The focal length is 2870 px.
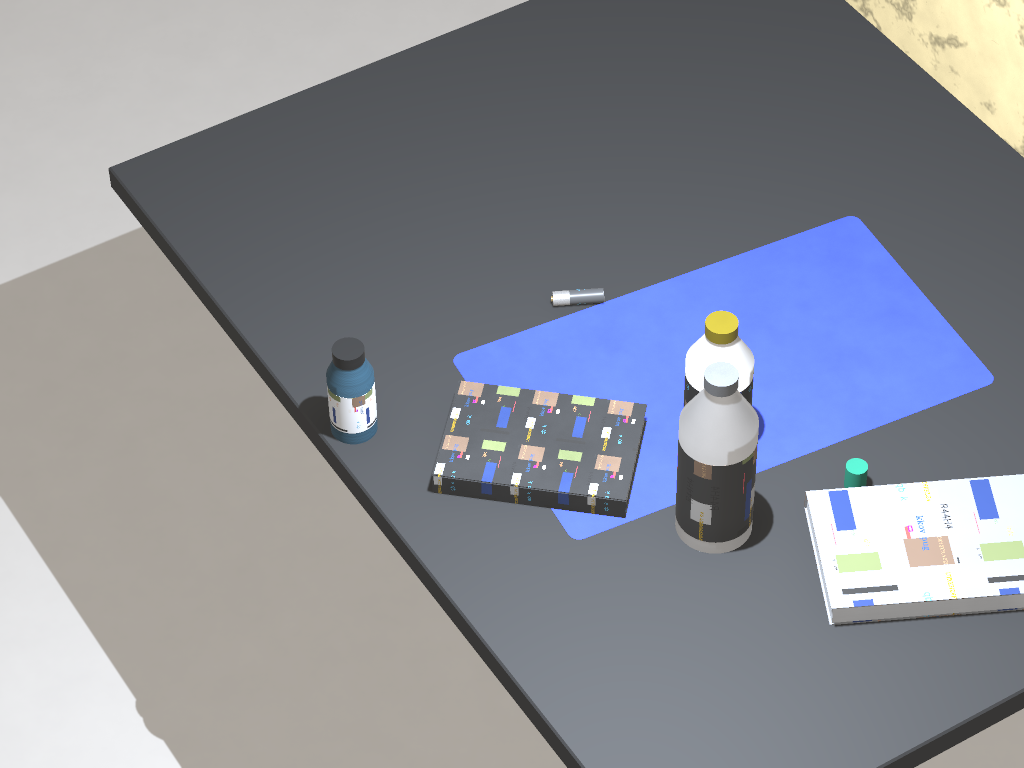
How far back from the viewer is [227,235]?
9.441 ft

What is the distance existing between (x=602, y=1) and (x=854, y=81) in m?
0.30

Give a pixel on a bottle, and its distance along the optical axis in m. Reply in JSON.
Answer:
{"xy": [351, 393], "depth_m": 2.626}

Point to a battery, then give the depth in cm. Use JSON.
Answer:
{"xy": [577, 296], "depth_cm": 279.0}

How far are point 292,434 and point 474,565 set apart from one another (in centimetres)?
102.6

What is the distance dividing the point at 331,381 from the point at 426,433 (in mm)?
113

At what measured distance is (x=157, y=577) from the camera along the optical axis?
3402mm

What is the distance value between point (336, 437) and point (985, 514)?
23.71 inches

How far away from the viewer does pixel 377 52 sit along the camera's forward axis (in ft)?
13.38

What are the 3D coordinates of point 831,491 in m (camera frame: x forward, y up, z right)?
(2.594, -0.097, 0.289)

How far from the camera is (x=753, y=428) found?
8.162 ft

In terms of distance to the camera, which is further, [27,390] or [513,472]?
[27,390]

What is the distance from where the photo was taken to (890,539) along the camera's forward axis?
255.3cm

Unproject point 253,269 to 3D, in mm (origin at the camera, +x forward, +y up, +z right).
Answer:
(2842, 114, -256)

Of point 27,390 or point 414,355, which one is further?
point 27,390

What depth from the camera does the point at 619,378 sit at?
2729mm

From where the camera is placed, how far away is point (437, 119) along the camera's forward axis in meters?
3.00

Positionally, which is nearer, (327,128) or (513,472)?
(513,472)

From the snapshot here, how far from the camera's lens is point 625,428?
2.65 meters
